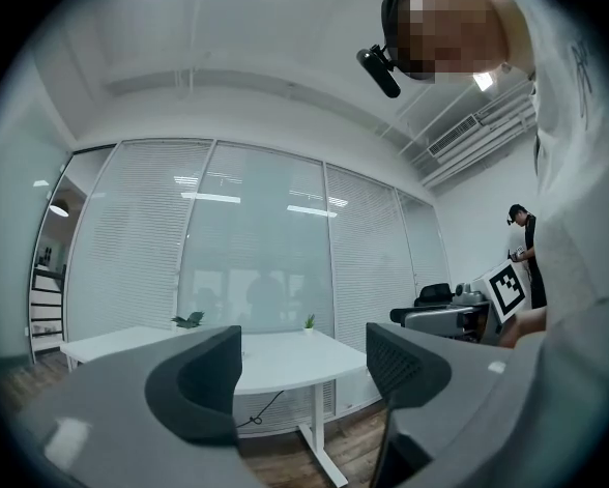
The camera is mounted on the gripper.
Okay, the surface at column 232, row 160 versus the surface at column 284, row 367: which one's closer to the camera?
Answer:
the surface at column 284, row 367
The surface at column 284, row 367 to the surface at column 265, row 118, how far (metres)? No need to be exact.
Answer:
approx. 2.1 meters
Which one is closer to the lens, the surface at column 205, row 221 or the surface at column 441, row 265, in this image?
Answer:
the surface at column 205, row 221
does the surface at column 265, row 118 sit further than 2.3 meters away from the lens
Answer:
no
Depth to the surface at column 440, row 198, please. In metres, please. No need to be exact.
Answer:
approx. 2.3 meters
